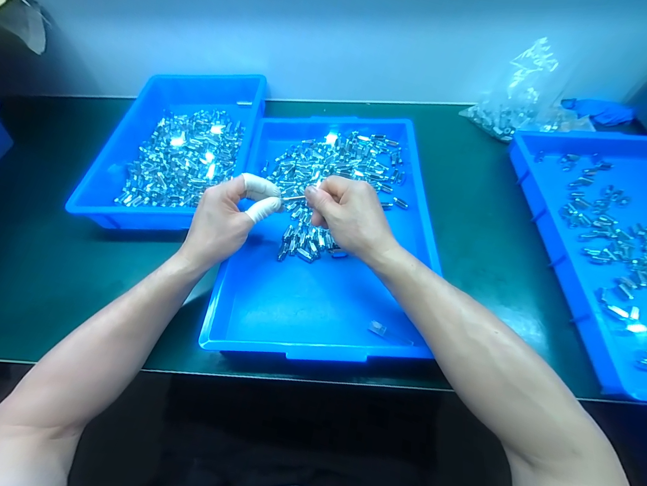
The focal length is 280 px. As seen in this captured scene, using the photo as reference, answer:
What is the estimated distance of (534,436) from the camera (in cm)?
22.8

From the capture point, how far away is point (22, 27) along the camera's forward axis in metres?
0.495

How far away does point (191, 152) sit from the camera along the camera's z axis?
1.680 ft

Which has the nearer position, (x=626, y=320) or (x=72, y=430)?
(x=72, y=430)

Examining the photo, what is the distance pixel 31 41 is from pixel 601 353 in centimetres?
100.5

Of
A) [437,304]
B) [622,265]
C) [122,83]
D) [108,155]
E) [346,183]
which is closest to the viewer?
[437,304]

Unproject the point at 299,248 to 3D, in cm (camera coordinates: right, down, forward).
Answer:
(-3.6, 0.9, 41.5)

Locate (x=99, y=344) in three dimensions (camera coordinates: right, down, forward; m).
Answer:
(-0.234, 0.106, 0.290)

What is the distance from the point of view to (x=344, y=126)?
52.9 cm

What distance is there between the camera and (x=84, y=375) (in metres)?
0.282

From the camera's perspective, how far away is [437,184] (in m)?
0.507

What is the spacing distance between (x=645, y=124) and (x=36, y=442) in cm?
102.0

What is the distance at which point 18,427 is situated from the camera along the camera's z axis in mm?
256

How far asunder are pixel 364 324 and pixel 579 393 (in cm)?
28.3

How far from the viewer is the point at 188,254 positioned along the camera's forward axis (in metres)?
0.317

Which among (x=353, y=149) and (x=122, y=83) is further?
(x=122, y=83)

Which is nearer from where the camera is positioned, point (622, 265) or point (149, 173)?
point (622, 265)

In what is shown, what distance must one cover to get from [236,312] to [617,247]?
55.4cm

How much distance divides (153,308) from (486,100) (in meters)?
0.687

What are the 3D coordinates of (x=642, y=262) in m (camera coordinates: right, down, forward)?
(0.450, 0.028, 0.392)

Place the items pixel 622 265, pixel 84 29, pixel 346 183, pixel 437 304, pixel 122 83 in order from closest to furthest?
pixel 437 304, pixel 346 183, pixel 622 265, pixel 84 29, pixel 122 83

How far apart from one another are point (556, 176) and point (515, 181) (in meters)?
0.067

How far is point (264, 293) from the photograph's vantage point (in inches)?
15.34
